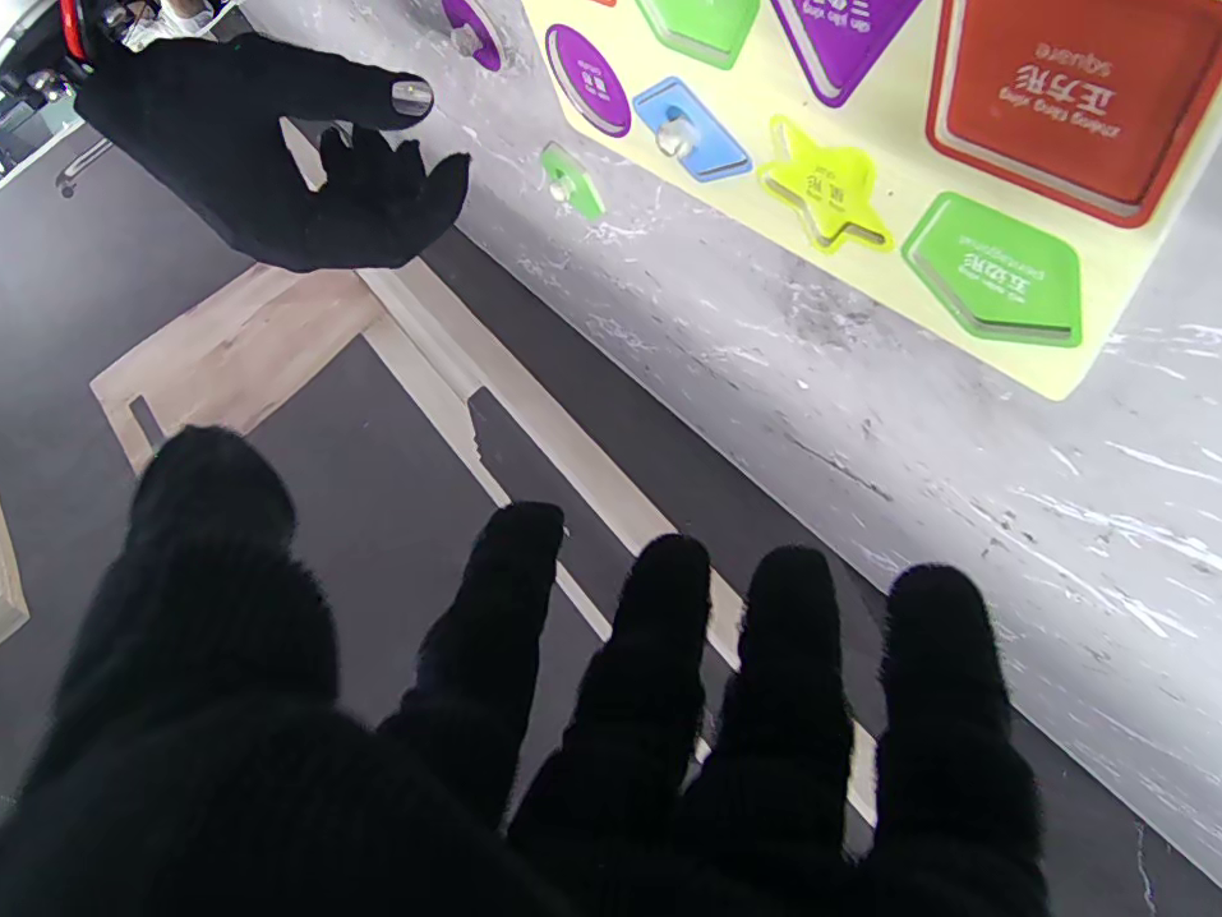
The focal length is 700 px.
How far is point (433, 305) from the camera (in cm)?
70.8
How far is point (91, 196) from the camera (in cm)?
94.1
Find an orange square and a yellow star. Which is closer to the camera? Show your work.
Orange square: pixel (1082, 77), depth ≈ 12.6 cm
Yellow star: pixel (821, 179), depth ≈ 20.6 cm
Depths: 12.6 < 20.6
Closer: orange square
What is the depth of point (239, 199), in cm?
28.9
